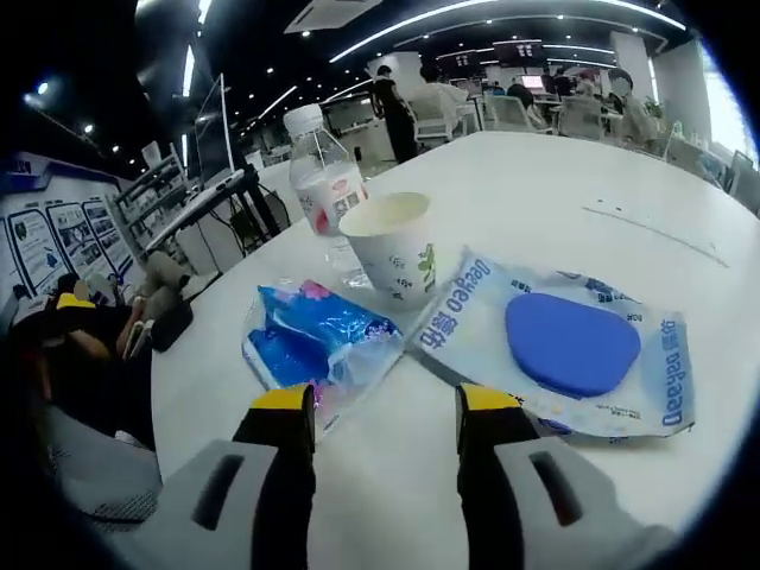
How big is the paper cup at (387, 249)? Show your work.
Physical span ≈ 8.5 cm
Edges: (383, 198), (393, 303)
Span in the image = √((393 − 383)² + (303 − 198)²) = 105 px
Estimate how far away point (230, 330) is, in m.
0.256
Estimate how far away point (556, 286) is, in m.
0.166
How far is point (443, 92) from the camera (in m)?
2.031
